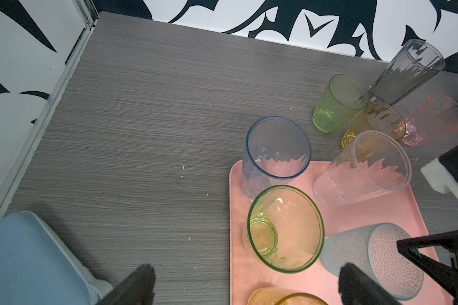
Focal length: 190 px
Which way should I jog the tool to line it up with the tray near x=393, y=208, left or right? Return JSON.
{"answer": "right"}

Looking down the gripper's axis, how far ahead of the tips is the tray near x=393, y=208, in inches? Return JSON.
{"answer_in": 9.8}

